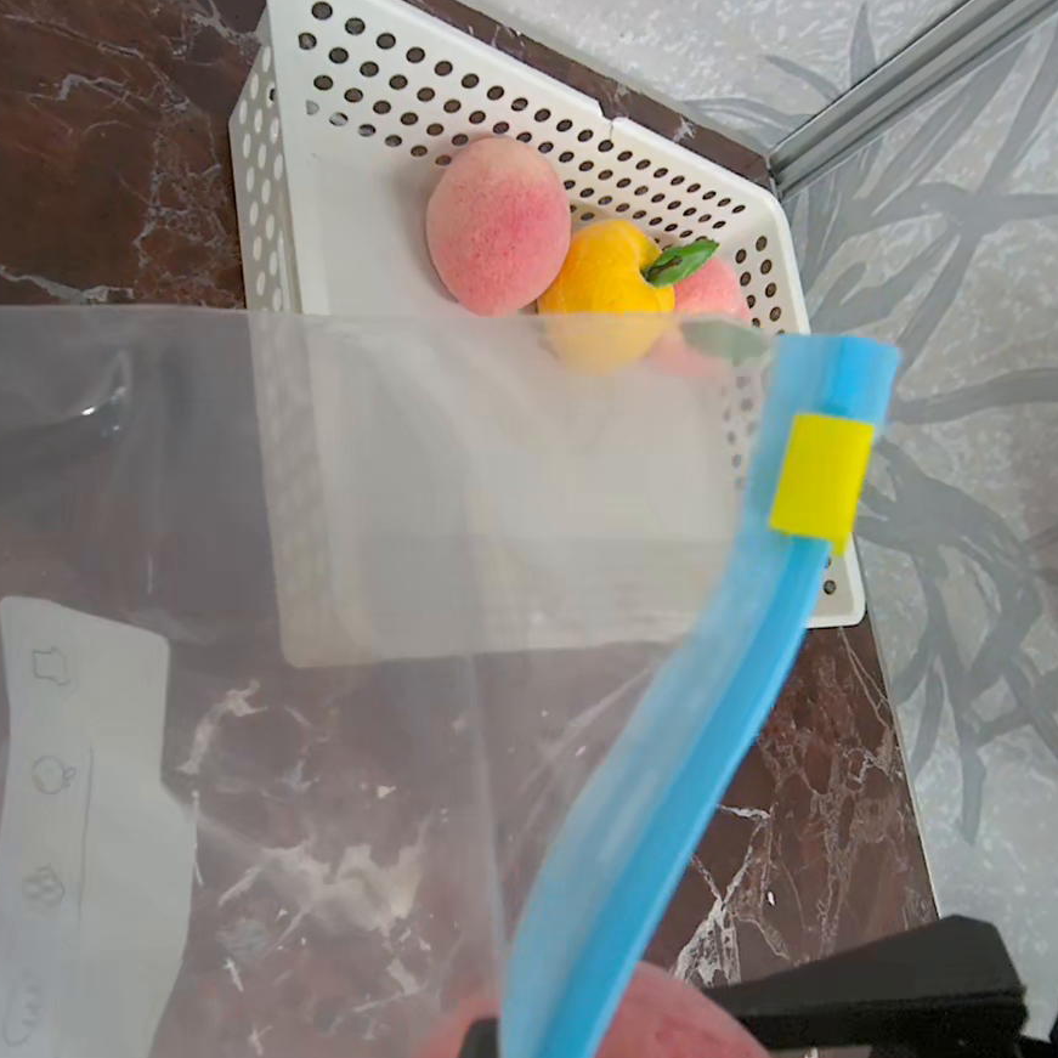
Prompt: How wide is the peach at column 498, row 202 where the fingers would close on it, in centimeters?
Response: roughly 7.0 cm

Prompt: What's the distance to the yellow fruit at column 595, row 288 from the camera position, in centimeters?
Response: roughly 43.0 cm

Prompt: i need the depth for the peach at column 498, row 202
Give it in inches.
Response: roughly 15.2 in

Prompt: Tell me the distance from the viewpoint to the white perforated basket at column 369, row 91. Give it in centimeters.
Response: roughly 37.1 cm

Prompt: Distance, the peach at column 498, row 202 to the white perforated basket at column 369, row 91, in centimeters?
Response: roughly 7.2 cm

